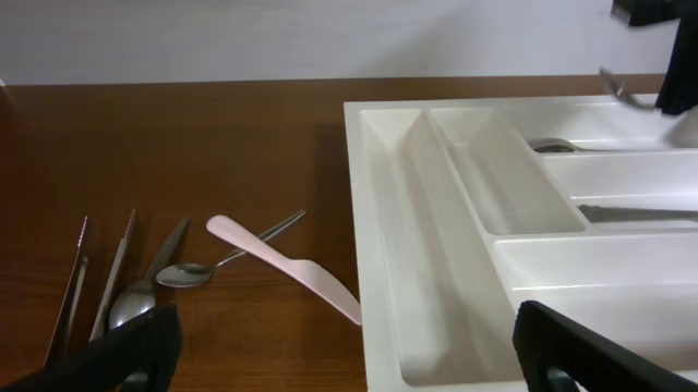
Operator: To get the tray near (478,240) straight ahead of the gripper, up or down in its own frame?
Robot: down
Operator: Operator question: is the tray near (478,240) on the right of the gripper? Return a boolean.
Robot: True
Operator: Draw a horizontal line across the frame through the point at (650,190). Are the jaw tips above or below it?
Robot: Below
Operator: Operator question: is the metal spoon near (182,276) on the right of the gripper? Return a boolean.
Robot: False
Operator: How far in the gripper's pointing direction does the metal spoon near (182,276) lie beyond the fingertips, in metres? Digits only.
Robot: 0.152
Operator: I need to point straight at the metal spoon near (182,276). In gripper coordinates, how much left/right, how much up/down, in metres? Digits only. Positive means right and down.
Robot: -0.132, 0.107
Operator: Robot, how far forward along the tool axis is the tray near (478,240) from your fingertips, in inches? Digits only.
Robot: 5.9
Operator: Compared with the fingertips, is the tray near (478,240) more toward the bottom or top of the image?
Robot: Top
